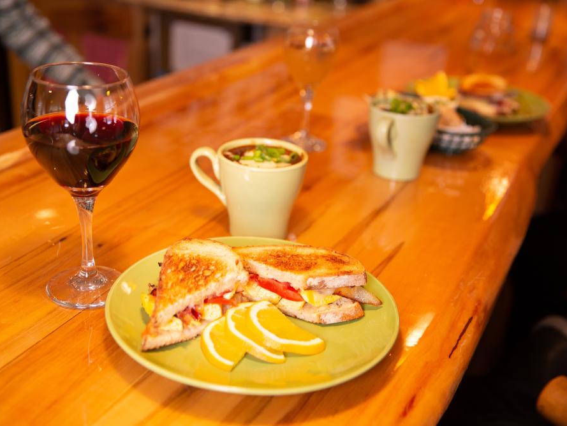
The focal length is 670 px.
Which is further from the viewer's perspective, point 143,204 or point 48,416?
point 143,204

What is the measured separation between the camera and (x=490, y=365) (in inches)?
83.4

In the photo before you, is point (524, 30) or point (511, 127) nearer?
point (511, 127)

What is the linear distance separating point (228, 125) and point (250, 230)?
51 cm

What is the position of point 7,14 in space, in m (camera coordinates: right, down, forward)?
(-0.90, -0.65, 2.17)

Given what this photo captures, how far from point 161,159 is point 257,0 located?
3155mm

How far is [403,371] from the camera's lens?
78 centimetres

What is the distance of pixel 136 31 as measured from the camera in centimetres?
442

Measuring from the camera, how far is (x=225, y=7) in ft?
13.2

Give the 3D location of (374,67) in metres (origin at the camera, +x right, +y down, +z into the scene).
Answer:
(0.28, -0.44, 2.04)

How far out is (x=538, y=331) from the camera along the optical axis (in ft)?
4.45

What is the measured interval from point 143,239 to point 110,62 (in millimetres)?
3486

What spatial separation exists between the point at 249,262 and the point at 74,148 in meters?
0.25

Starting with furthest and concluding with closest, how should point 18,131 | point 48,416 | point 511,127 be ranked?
point 511,127 → point 18,131 → point 48,416

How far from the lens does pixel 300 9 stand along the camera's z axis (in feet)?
13.5

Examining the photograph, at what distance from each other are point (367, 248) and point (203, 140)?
0.50m

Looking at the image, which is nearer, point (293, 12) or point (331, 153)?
point (331, 153)

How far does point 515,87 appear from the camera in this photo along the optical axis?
1944 millimetres

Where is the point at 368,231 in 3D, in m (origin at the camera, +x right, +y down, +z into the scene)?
(0.14, 0.03, 1.12)

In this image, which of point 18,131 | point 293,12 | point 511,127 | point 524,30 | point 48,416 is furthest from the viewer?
point 293,12

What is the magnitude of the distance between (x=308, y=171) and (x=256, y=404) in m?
0.69

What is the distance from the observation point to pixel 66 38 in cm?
417

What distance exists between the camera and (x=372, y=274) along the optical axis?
98 centimetres
